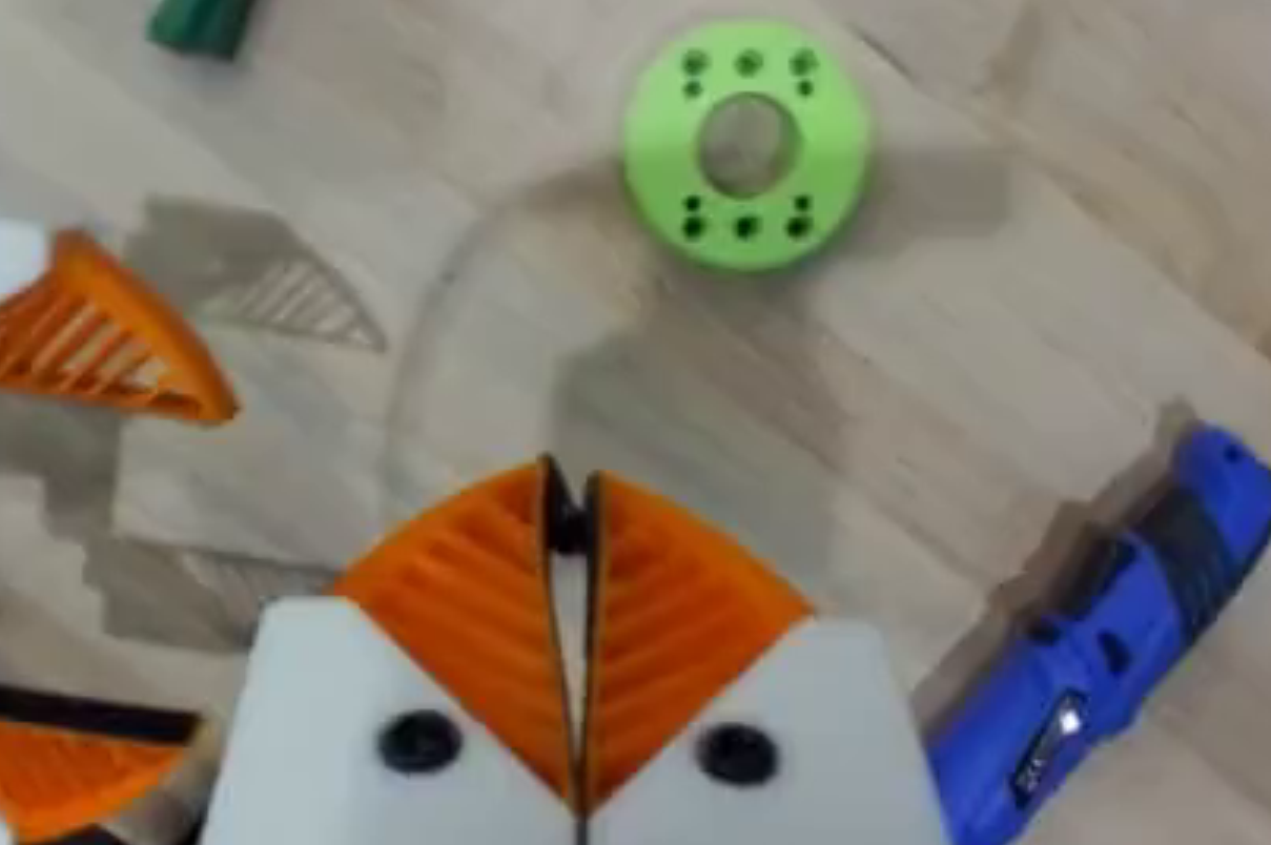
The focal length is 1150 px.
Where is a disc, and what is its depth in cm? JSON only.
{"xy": [736, 225], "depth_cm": 42.8}
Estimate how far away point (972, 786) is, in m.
0.437
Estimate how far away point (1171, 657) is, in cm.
43.1
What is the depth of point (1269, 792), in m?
0.480
